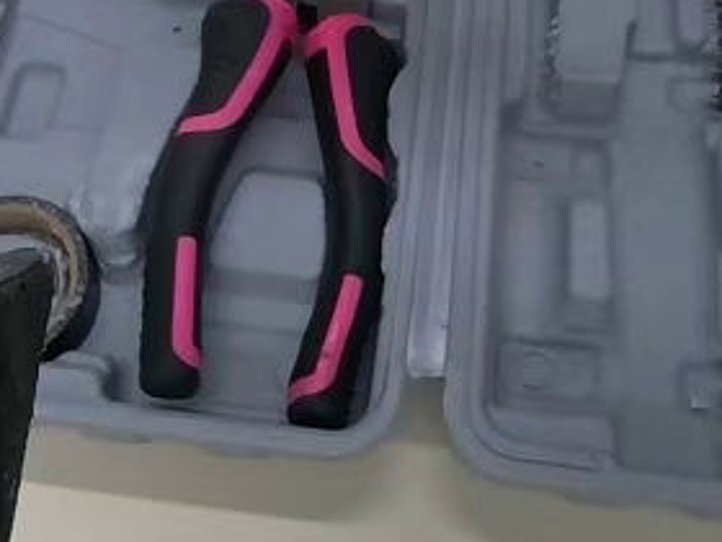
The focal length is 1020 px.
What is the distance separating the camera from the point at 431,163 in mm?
228

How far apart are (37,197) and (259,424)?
0.08 metres

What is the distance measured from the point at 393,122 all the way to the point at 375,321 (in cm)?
4.8

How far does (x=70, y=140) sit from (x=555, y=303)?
122 mm

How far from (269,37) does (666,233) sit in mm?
104

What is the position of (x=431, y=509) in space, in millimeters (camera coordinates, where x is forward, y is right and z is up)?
(226, 16, -52)

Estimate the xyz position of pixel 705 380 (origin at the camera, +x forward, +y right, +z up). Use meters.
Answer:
(0.224, 0.075, -0.024)

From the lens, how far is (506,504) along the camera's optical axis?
22.4 centimetres

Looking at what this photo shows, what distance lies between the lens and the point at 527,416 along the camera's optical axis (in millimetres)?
207

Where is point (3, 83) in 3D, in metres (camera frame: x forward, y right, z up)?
(0.252, -0.091, 0.048)

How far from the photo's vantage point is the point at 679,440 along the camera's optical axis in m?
0.22

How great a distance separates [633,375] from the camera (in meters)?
0.23

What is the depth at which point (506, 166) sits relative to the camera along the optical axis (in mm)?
244

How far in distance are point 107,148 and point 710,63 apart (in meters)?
0.15

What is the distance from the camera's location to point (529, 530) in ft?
0.73

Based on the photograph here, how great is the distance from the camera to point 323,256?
232 millimetres

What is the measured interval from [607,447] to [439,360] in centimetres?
3.7

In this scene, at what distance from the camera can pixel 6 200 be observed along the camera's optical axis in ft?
0.75
